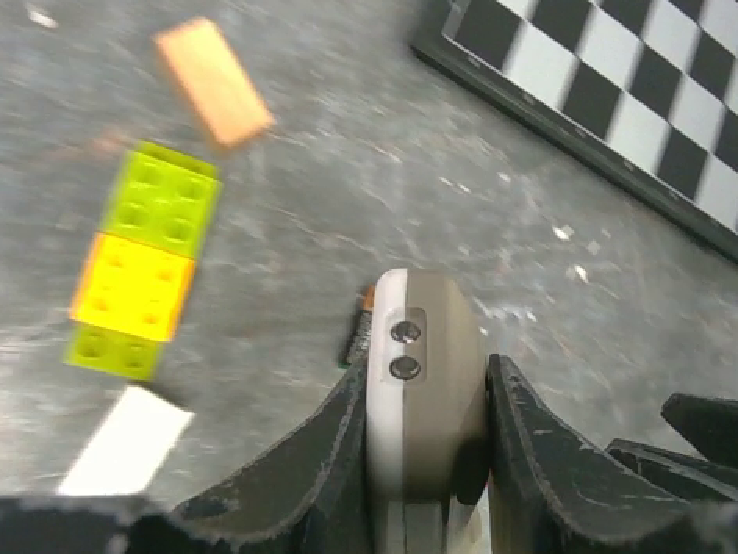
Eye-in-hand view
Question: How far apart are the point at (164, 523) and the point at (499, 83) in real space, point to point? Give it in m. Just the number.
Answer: 0.333

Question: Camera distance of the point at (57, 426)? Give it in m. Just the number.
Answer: 0.281

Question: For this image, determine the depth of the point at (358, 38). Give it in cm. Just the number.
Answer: 34.1

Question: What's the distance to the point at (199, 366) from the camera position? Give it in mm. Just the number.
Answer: 301

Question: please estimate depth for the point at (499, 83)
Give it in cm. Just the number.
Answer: 34.3

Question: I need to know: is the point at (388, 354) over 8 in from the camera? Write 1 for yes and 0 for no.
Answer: 0

